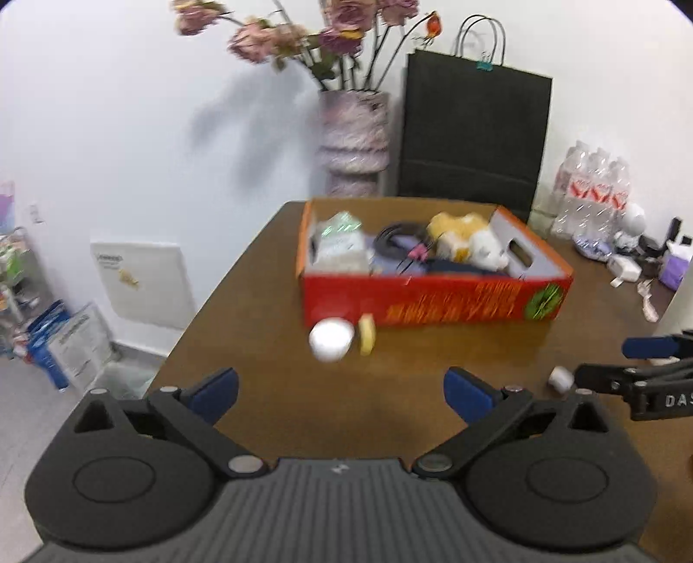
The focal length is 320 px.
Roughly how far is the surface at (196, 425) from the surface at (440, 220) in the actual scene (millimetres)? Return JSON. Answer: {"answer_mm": 463}
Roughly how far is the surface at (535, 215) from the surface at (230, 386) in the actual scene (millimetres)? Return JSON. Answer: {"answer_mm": 642}
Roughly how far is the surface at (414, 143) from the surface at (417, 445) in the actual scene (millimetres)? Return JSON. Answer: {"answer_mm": 449}
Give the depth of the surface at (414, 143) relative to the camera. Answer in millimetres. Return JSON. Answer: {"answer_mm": 485}
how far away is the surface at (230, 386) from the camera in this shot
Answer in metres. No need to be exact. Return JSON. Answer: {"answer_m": 0.12}
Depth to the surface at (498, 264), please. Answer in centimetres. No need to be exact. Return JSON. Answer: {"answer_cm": 42}
